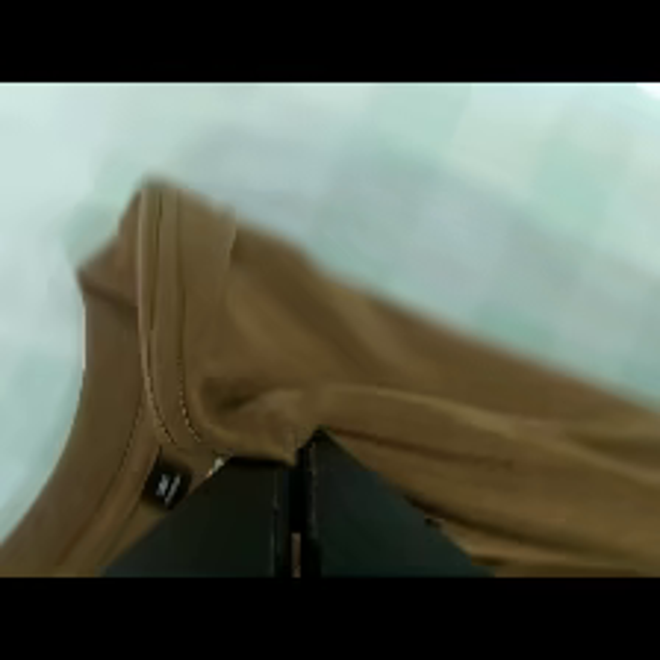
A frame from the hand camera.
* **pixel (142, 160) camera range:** 24.2 centimetres
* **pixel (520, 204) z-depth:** 28.2 centimetres
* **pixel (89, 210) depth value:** 24.0 centimetres
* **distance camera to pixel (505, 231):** 28.2 centimetres
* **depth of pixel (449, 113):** 26.9 centimetres
